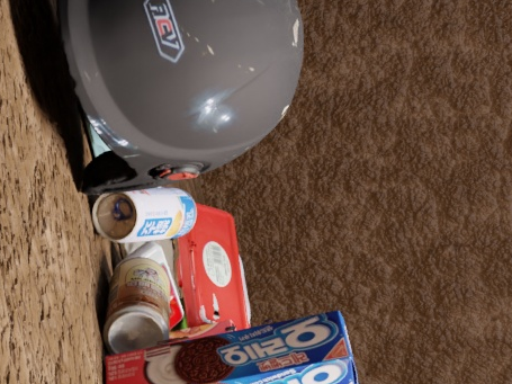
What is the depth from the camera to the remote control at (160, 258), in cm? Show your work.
Edges: (119, 243), (181, 320)
True size across the view ≈ 10.5 cm
Size in pixels = √((181 - 119)² + (320 - 243)²) = 99 px
Focal length ≈ 1030 px
Distance from the camera = focal length · true size / size in pixels = 1030 · 10.5 / 99 = 109.2 cm
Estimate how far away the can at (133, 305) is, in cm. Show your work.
Edges: (135, 256), (135, 350)
True size across the view ≈ 8.6 cm
Size in pixels = 350 - 256 = 94 px
Distance from the camera = focal length · true size / size in pixels = 1030 · 8.6 / 94 = 94.2 cm
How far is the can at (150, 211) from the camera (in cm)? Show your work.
Edges: (92, 221), (196, 208)
True size across the view ≈ 10.4 cm
Size in pixels = √((196 - 92)² + (221 - 208)²) = 105 px
Distance from the camera = focal length · true size / size in pixels = 1030 · 10.4 / 105 = 102.0 cm
